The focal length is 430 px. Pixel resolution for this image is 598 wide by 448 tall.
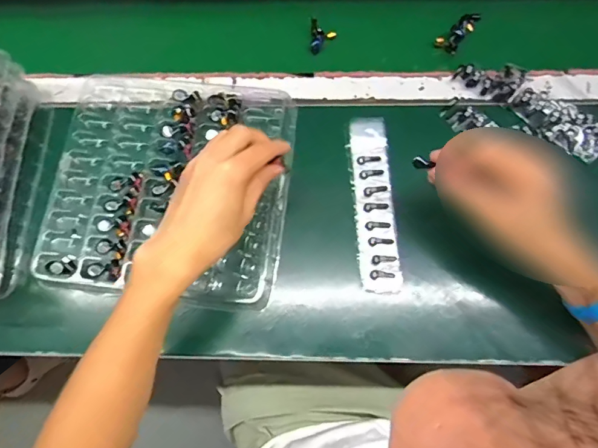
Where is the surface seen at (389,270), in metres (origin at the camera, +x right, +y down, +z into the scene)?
(0.097, 0.050, 0.459)

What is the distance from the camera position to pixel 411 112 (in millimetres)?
515

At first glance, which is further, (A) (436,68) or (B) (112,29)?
(B) (112,29)

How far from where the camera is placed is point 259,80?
21.16 inches

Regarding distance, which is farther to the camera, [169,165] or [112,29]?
[112,29]

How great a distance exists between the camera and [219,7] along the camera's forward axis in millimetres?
603

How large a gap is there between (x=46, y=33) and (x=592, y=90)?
0.732m

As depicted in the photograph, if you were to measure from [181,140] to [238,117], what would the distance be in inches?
2.80

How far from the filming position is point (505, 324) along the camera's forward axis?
44.3cm

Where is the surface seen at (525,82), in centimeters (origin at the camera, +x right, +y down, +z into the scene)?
(26.8, -16.8, 50.6)

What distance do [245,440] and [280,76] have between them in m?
0.509

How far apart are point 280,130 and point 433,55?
21.9cm

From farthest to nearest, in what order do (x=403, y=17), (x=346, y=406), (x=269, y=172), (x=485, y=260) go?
(x=346, y=406) > (x=403, y=17) > (x=485, y=260) > (x=269, y=172)

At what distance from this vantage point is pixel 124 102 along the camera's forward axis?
0.518m

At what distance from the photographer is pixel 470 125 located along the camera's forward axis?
1.629 ft

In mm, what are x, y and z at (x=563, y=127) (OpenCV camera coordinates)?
(304, -112, 491)

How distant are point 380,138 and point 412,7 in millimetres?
168

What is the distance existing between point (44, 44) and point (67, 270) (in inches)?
14.82

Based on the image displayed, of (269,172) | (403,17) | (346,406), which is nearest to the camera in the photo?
(269,172)

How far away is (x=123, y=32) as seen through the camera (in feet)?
2.075

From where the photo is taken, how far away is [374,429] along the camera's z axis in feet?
1.851

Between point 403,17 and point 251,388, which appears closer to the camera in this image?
point 403,17

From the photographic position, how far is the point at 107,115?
510mm
